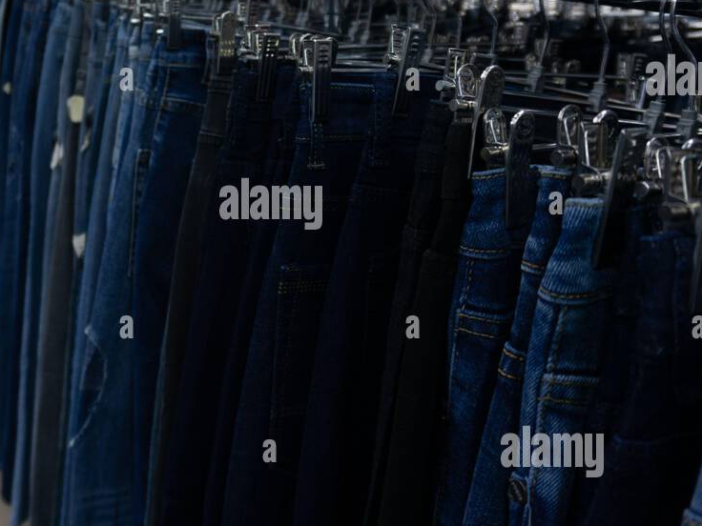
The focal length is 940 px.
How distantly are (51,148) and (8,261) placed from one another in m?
0.52

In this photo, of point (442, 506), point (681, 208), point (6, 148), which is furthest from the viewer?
point (6, 148)

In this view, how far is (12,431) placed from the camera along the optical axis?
244cm

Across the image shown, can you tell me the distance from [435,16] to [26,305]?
1.30m

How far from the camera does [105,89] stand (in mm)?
1748

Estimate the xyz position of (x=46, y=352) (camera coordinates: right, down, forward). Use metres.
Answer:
(-0.66, 0.19, 1.99)

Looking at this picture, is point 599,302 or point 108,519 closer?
point 599,302

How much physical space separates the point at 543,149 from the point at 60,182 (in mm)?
1323

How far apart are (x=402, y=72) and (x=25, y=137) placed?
174 cm

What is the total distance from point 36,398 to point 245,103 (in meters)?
1.15

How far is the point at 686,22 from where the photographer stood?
208 centimetres

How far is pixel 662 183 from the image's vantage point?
75 centimetres

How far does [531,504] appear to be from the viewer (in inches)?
32.0

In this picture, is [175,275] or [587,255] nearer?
[587,255]

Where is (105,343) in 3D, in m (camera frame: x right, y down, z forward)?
(-0.41, 0.14, 1.54)

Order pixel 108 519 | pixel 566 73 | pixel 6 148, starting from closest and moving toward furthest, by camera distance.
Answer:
1. pixel 566 73
2. pixel 108 519
3. pixel 6 148

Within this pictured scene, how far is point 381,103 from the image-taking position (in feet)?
3.36

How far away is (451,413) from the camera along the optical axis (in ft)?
3.01

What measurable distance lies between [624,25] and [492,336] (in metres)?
1.26

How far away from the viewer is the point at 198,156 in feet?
4.14

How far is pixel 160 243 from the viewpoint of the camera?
4.72ft

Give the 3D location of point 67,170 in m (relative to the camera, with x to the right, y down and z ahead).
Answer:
(-0.59, -0.19, 1.90)

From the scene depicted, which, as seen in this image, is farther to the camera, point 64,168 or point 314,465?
point 64,168
